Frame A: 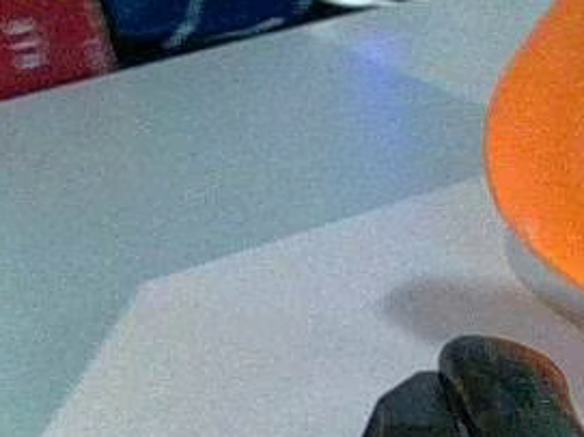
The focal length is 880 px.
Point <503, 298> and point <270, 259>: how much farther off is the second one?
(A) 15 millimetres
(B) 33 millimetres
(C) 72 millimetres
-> C
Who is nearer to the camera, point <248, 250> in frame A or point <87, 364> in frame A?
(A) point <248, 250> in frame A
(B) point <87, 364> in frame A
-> B
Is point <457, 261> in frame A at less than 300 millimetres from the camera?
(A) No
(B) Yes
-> A
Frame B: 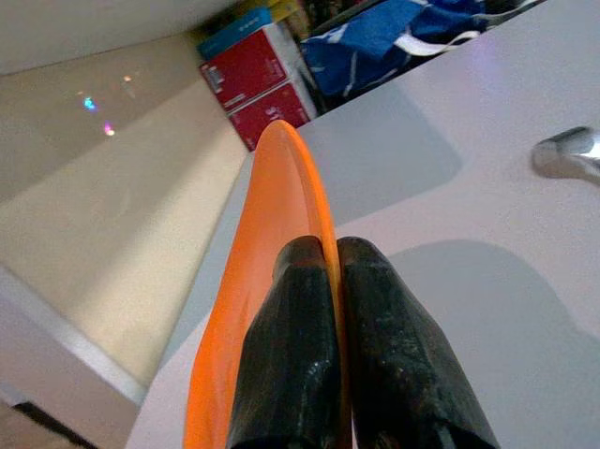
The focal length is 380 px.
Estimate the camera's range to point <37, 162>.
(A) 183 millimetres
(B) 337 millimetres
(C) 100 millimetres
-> B
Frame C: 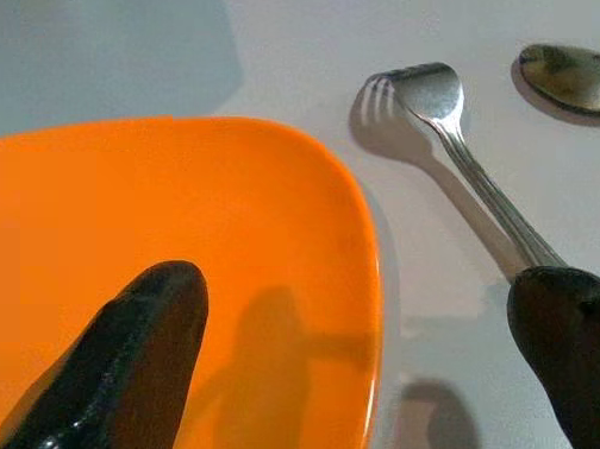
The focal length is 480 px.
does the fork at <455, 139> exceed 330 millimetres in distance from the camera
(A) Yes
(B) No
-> B
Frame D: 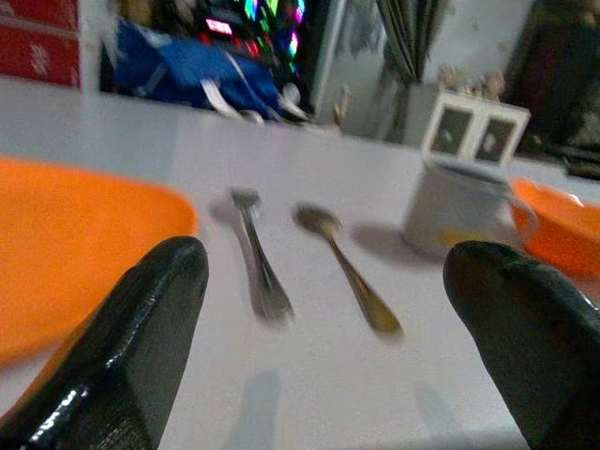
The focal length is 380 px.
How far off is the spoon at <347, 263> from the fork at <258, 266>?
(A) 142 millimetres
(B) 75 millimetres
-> B
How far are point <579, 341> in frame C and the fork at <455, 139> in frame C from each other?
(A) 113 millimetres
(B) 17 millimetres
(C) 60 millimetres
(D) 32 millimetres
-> A
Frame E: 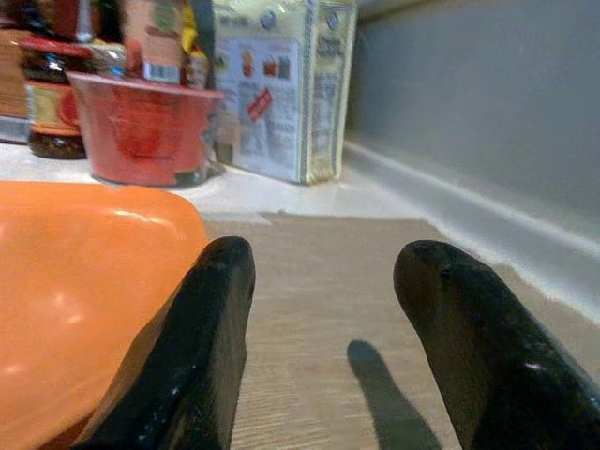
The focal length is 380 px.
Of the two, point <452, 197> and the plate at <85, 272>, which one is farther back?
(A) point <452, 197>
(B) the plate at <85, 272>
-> A
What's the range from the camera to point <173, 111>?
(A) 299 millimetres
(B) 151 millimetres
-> A
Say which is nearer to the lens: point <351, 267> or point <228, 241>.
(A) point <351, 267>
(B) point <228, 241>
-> B
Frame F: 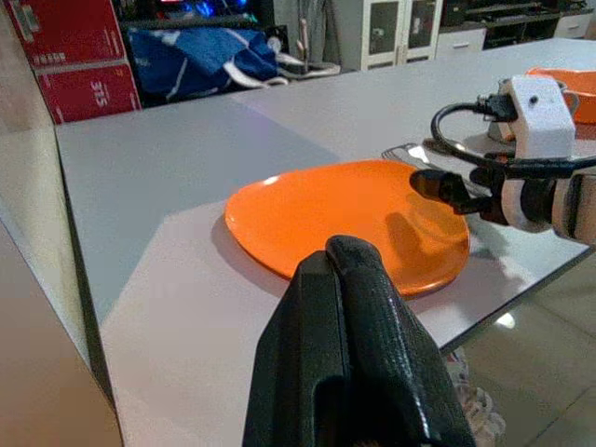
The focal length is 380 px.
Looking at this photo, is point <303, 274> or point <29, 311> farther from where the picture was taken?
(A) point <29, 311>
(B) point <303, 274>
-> A
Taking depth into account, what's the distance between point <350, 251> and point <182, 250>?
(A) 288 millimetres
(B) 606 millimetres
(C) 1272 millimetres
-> A
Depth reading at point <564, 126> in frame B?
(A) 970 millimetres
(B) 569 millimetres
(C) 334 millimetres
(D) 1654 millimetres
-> C
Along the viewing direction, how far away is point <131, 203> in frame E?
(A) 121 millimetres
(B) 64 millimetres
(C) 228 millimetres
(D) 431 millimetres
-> C
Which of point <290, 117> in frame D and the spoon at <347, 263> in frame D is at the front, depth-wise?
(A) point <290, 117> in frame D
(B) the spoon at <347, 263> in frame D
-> B
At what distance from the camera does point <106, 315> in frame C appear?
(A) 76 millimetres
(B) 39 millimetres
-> A
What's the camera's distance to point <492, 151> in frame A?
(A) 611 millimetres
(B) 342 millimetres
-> B
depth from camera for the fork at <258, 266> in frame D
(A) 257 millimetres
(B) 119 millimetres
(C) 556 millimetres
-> A
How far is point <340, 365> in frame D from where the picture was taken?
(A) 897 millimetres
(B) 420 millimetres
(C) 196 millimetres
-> C
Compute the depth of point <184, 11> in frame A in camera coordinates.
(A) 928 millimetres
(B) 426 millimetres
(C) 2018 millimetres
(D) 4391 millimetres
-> A
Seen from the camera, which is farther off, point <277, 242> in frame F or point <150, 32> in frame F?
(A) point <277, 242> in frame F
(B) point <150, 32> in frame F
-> B
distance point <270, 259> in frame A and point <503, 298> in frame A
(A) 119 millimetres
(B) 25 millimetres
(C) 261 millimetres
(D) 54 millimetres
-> A
